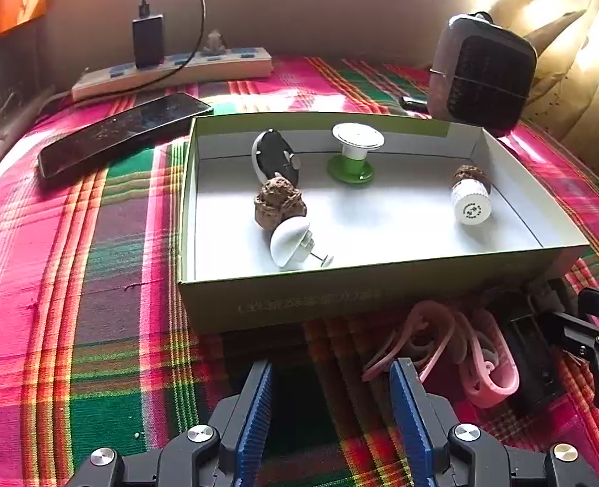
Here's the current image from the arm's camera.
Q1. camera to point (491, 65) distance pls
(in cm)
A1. Looks like 27.8 cm.

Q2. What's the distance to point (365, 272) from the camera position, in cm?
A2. About 13.1 cm from the camera.

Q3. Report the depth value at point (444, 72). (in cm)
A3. It's 29.7 cm away.

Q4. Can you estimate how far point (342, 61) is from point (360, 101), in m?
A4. The distance is about 0.194 m.

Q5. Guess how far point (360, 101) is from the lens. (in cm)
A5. About 36.2 cm from the camera.

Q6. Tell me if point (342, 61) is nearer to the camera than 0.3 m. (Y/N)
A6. N

